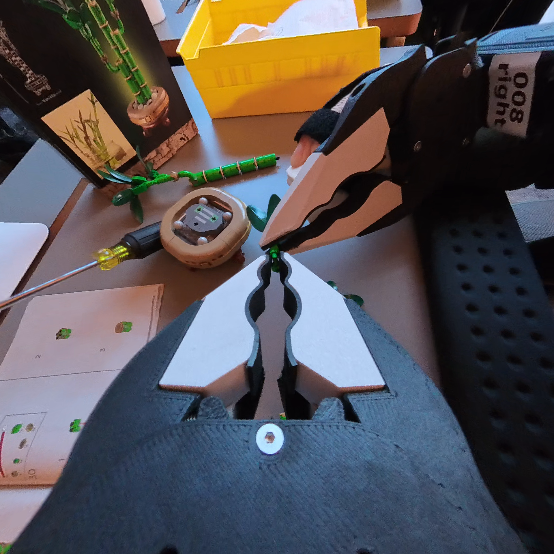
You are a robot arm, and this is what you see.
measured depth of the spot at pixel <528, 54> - 110mm
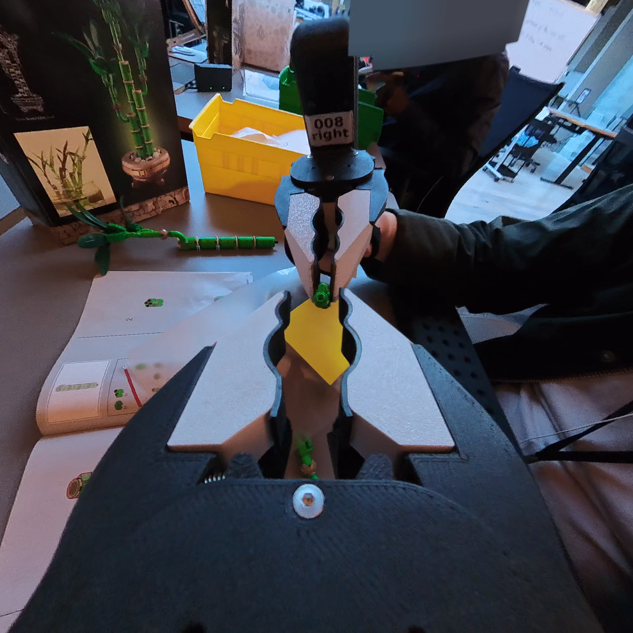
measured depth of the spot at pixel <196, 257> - 367mm
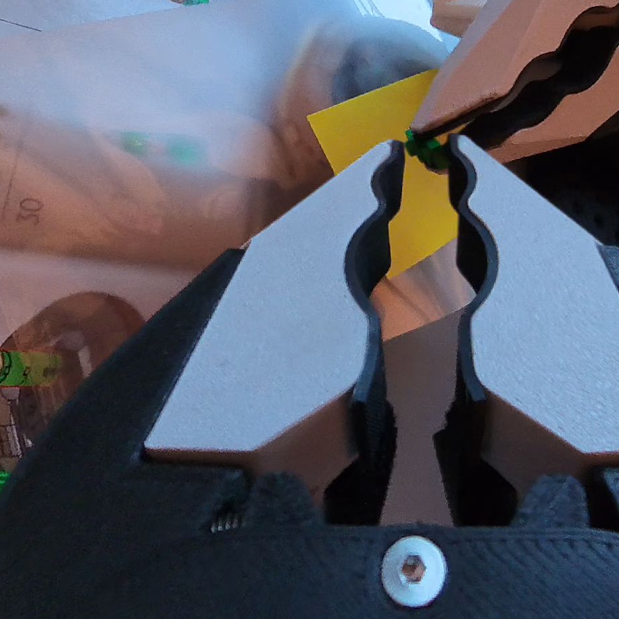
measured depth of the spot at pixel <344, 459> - 82mm
